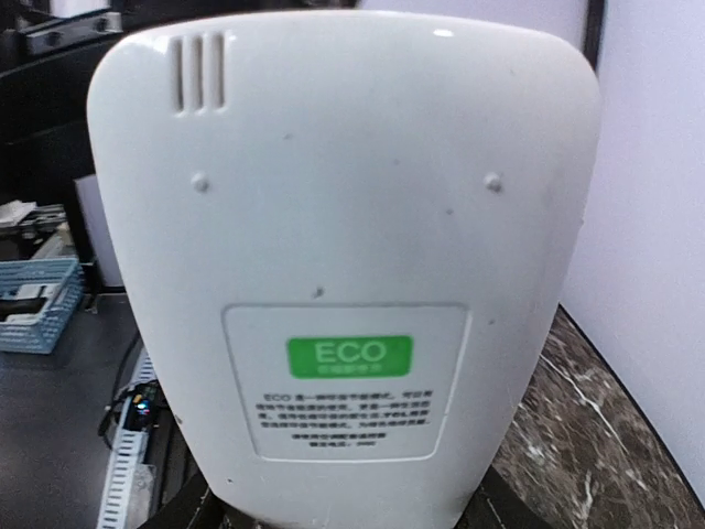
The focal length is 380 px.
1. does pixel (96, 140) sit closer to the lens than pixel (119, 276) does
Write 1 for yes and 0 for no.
1
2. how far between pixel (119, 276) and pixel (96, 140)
78.7 centimeters
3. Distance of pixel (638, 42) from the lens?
45.3 centimeters
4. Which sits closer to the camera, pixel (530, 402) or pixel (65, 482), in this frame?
pixel (65, 482)
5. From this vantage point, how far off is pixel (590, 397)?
52.1 centimeters
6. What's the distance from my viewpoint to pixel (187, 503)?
7.1 centimeters
